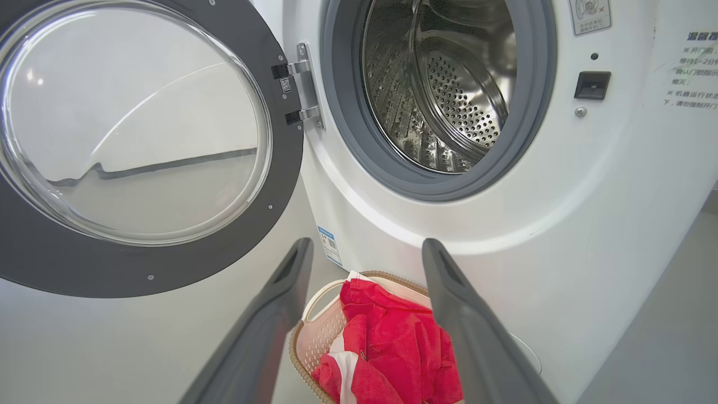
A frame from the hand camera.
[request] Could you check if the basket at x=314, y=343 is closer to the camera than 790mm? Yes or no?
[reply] Yes.
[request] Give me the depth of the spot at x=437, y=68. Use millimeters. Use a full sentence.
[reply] In this image, the depth of the spot at x=437, y=68 is roughly 587mm.
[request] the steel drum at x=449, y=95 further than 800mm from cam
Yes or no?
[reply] No.
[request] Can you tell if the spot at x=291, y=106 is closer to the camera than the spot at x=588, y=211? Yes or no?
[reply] No.
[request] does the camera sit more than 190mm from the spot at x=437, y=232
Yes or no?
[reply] Yes.
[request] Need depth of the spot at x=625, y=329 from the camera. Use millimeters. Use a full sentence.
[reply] The estimated depth of the spot at x=625, y=329 from the camera is 252mm.
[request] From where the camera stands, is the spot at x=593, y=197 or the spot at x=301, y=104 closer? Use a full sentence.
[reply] Of the spot at x=593, y=197 and the spot at x=301, y=104, the shallower in depth is the spot at x=593, y=197.
